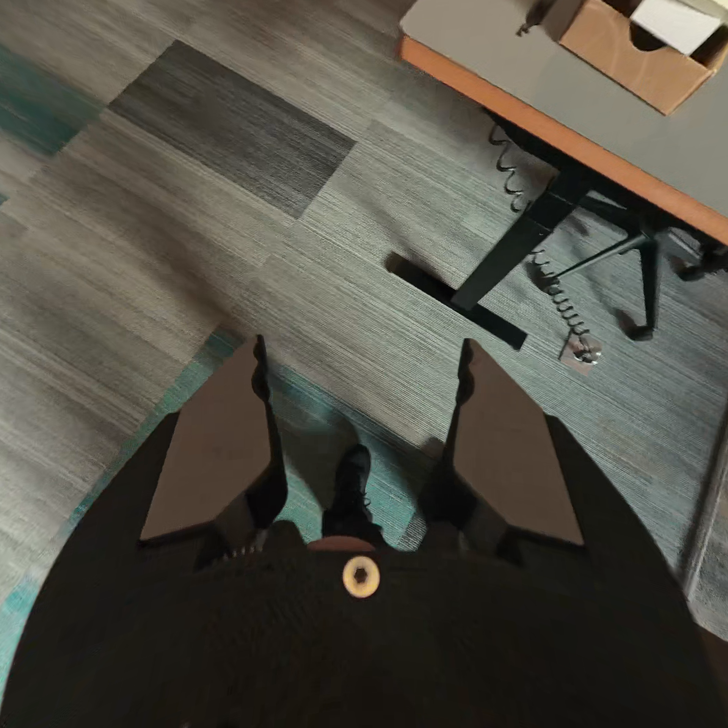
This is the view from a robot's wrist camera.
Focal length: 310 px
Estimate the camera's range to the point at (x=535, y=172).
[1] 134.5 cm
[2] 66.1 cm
1
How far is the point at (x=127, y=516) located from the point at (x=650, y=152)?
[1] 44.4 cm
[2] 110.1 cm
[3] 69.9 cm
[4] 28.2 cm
3
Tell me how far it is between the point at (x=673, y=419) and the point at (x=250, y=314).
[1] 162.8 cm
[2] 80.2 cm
1
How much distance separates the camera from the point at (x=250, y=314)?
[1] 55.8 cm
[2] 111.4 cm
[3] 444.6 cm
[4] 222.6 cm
2
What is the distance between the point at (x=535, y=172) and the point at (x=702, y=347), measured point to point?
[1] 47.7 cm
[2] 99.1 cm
2
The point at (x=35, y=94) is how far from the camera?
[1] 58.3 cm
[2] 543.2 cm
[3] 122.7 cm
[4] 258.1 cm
3
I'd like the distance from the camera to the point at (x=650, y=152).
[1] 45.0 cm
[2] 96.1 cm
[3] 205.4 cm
1
